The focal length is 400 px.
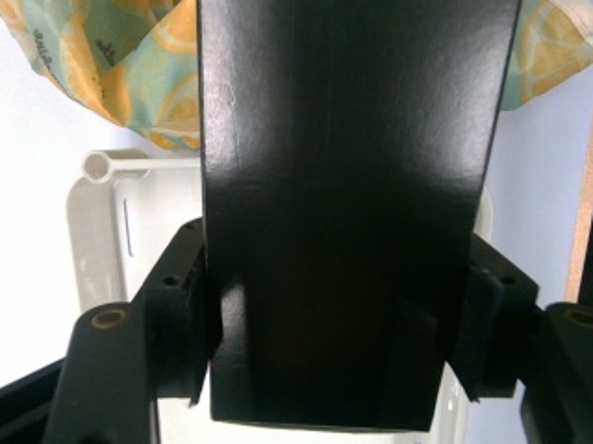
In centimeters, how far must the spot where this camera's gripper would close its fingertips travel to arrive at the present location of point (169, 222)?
14.1

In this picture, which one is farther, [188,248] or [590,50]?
[590,50]

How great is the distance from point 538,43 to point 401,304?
114 mm

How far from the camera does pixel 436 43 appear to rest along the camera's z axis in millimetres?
68

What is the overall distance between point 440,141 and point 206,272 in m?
0.051

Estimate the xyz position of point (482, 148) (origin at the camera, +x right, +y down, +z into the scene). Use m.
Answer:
(0.033, -0.013, 0.073)

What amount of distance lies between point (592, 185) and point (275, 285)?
211mm

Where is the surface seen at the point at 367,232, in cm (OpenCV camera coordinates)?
(1.3, 0.2, 7.7)

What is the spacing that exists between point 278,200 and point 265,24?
3.1 cm

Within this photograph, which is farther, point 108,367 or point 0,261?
point 0,261

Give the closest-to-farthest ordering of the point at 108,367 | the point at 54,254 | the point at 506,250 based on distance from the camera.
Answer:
the point at 108,367
the point at 506,250
the point at 54,254

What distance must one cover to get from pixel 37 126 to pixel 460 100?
0.795 feet

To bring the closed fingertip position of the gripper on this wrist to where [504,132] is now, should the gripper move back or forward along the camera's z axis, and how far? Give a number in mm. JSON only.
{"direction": "forward", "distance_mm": 93}

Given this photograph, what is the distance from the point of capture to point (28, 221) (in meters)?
0.243

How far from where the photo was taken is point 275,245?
0.079m

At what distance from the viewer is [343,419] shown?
0.088 meters

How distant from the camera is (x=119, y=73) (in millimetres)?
135

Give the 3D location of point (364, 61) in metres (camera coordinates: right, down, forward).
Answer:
(0.011, -0.027, 0.069)

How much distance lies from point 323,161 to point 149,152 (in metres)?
0.177

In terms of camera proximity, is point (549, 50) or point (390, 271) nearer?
point (390, 271)

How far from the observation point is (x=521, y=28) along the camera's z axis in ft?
0.459

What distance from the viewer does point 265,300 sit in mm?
82

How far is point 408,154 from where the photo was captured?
0.241 feet

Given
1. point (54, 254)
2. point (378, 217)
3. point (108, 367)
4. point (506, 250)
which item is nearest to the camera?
point (108, 367)

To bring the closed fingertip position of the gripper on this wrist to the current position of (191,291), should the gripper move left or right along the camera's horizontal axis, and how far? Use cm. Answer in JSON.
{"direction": "left", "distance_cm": 2.3}

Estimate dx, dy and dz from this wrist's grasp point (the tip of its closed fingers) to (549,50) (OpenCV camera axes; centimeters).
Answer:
(8.2, -6.6, 2.6)

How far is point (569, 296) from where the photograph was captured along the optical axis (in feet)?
0.731
